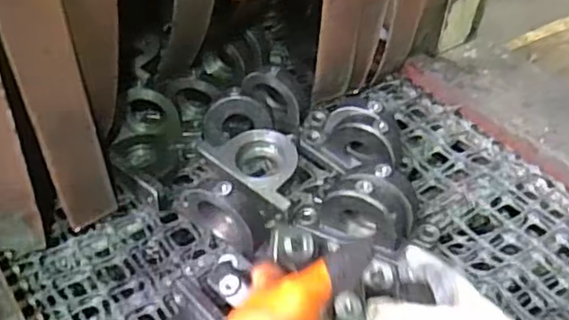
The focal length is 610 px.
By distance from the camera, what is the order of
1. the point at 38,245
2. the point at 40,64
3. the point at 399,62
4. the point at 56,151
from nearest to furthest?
the point at 40,64 < the point at 56,151 < the point at 38,245 < the point at 399,62

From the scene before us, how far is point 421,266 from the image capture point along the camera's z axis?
483 mm

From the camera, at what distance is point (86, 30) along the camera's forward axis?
1.818 ft

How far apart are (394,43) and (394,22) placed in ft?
0.121

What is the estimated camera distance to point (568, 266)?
726 mm

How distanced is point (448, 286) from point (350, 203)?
24.3cm

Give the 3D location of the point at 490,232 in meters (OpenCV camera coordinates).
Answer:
(0.251, 0.088, 0.764)

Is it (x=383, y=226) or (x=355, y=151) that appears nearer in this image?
(x=383, y=226)

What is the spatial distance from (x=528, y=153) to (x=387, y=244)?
0.845 feet

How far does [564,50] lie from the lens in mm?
2281

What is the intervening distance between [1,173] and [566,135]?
2.239 ft

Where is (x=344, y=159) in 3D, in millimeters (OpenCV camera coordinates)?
(76, -1, 785)

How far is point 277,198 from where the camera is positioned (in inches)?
28.74

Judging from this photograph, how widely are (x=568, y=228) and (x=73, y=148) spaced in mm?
585

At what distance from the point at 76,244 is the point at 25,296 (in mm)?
82

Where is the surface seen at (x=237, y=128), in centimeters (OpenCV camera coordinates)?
(-6.5, -4.3, 85.5)

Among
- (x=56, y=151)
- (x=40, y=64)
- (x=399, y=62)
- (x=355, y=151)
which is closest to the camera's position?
(x=40, y=64)

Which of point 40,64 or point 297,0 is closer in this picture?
point 40,64

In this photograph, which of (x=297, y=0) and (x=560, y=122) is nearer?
(x=560, y=122)

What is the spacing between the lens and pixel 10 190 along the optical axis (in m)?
0.596

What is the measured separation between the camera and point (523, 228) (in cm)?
76.1

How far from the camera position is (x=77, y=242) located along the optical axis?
2.318 ft

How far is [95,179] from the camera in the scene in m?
0.666
